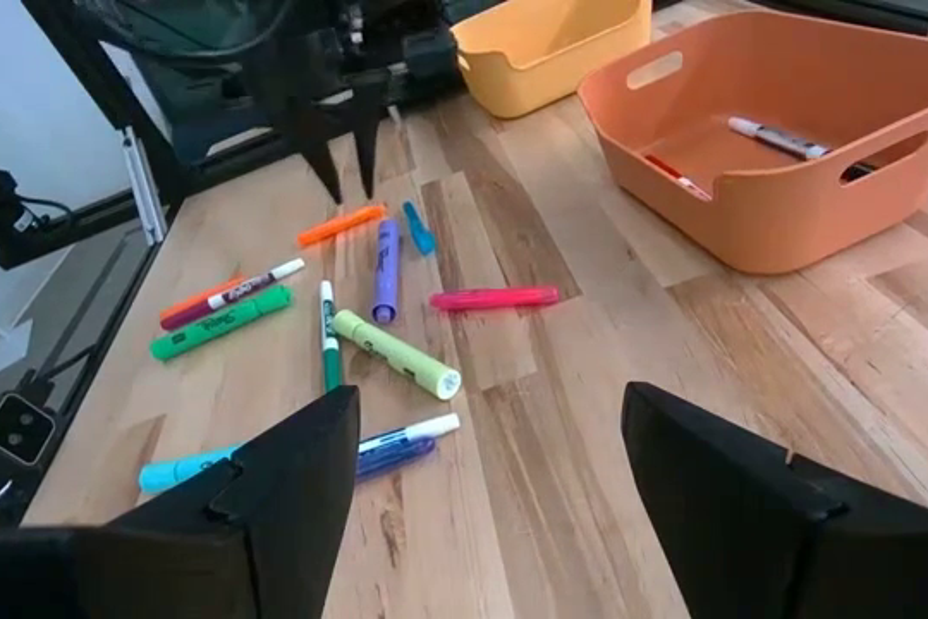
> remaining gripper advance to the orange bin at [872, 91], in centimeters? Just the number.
26.5
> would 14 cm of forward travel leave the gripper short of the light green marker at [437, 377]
Yes.
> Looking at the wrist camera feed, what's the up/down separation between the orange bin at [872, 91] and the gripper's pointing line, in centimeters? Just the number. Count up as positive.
6.2
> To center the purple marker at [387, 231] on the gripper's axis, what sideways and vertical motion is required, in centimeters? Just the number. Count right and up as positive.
(-6.0, -4.8)
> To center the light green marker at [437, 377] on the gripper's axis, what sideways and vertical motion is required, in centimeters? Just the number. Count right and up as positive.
(-1.6, -9.5)
